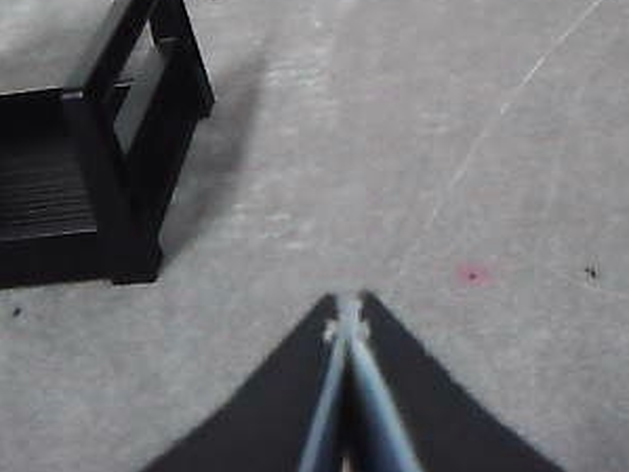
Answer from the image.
- Would you say the surface at column 362, row 152 lies more than 60 cm from where the camera is? Write 1 for yes and 0 for no.
- 0
- Would you say the surface at column 341, row 279 lies more than 15 cm from where the camera is? Write 1 for yes and 0 for no.
- 1
- Would you say the surface at column 510, row 135 lies more than 30 cm from where the camera is? Write 1 for yes and 0 for no.
- 1
- Would you say the surface at column 537, row 197 lies more than 20 cm from where the camera is? Write 1 for yes and 0 for no.
- 1
- Would you say the surface at column 184, row 470 lies more than 4 cm from where the camera is? Write 1 for yes and 0 for no.
- 1
